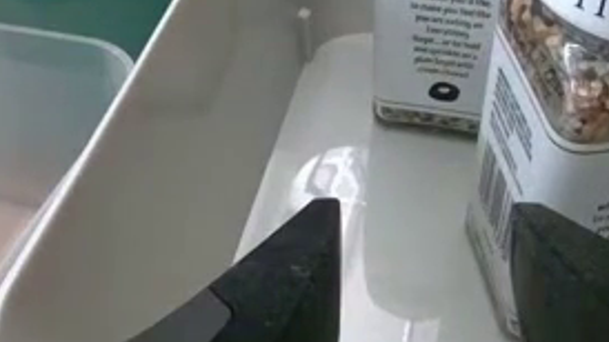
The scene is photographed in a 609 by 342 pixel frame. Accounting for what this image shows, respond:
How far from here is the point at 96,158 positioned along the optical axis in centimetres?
13.5

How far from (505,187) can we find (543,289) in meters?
0.084

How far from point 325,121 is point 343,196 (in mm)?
33

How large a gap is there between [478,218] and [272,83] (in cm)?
7.9

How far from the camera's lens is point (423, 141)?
238 mm

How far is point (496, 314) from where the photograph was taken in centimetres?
19.7

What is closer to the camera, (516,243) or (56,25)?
(516,243)

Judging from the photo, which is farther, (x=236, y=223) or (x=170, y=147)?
(x=236, y=223)

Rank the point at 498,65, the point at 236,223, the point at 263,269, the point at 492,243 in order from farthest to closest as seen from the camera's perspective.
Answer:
1. the point at 236,223
2. the point at 492,243
3. the point at 498,65
4. the point at 263,269

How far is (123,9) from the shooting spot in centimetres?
17.4

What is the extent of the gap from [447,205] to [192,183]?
8.3cm

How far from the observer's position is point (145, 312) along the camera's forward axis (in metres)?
0.162

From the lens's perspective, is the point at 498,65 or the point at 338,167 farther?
the point at 338,167

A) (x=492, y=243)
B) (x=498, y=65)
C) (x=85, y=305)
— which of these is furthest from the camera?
(x=492, y=243)

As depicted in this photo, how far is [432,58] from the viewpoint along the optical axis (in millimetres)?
211

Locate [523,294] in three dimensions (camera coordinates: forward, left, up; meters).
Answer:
(0.096, -0.029, -0.016)

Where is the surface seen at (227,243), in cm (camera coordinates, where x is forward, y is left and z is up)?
(20.8, 2.1, -2.0)

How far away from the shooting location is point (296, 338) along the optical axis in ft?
0.246

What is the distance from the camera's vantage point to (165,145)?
163 mm

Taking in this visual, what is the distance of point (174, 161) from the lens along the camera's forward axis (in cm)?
16.8

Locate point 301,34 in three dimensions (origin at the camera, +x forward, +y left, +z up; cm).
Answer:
(25.5, 0.1, 4.9)

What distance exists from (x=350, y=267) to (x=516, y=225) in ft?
0.377

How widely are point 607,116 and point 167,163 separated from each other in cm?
9.4
